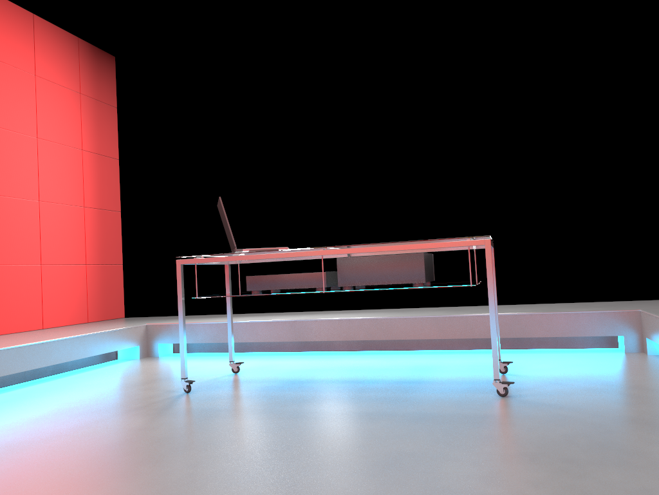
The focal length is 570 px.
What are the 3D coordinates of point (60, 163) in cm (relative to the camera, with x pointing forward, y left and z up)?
(471, 222, 69)

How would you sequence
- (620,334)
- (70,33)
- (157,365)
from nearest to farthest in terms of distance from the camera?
(620,334) < (157,365) < (70,33)

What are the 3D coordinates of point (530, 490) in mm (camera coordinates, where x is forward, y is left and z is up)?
(1415, -499, -602)

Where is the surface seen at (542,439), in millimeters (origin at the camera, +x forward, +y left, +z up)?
(1823, -679, -611)

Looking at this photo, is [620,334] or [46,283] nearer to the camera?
[620,334]

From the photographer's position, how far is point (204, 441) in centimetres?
201

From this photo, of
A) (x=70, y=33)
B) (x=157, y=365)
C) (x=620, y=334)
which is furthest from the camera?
(x=70, y=33)

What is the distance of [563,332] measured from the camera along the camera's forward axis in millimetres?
3496

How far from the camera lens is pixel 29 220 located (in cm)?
437

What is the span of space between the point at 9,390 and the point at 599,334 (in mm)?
3458

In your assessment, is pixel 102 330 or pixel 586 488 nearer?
pixel 586 488

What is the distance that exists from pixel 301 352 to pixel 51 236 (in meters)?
2.24

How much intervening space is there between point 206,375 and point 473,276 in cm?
220

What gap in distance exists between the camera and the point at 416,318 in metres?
3.77

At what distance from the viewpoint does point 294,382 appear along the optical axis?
301cm

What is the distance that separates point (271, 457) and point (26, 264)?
334 cm

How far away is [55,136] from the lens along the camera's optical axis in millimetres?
4679

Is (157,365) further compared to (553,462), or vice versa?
(157,365)

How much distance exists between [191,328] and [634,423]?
3.10 meters

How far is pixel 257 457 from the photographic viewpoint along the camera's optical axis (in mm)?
1795

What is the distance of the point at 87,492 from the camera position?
1.57 meters

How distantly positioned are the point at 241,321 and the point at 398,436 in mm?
2366

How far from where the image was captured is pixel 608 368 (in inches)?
115
